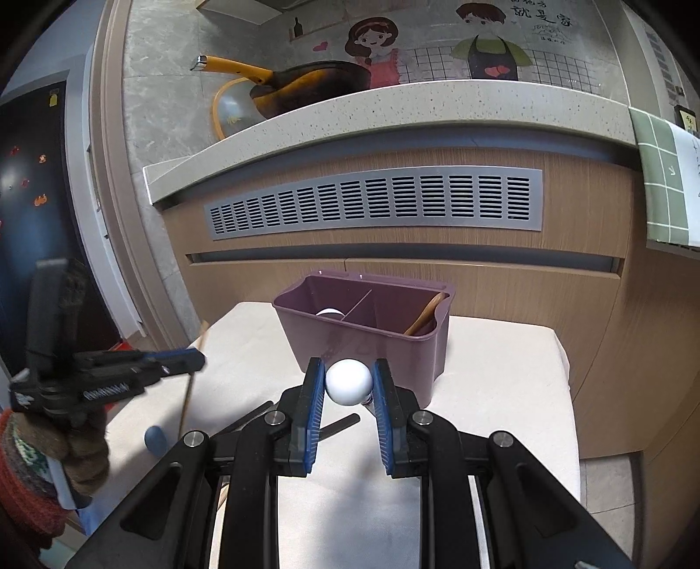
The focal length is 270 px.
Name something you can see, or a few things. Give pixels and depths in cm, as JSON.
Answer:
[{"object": "white-knobbed spoon", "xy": [349, 382], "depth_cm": 10.4}]

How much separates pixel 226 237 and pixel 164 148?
0.37 meters

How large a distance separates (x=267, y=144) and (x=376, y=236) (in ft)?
0.70

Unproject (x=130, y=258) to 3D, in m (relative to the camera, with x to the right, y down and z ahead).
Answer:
(-0.536, -0.095, 0.497)

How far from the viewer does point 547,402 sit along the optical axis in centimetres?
21.7

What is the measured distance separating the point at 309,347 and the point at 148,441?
0.850 feet

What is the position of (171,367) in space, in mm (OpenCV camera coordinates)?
(-138, 54, 172)

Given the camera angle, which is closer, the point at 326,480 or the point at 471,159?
the point at 326,480

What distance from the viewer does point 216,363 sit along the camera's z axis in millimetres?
380

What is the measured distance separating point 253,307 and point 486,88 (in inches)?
21.15

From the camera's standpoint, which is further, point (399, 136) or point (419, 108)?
point (399, 136)

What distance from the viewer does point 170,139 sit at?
525mm

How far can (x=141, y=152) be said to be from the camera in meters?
0.46

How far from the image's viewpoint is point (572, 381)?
33.7 cm

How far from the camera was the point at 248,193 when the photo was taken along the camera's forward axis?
0.42m

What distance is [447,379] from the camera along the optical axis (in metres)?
0.29

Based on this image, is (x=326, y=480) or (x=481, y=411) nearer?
(x=326, y=480)

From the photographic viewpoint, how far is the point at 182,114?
20.84 inches
